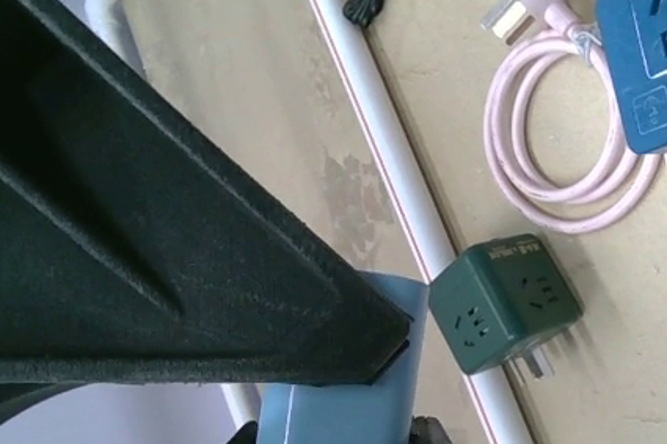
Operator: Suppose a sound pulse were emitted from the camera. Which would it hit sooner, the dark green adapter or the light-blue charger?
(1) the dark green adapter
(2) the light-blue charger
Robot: 2
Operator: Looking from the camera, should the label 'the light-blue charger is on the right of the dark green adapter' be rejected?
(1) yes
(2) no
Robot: 1
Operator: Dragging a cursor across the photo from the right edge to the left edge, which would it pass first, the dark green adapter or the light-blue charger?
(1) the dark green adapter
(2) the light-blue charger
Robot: 1
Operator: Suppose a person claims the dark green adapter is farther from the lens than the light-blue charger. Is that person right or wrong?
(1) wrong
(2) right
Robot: 2
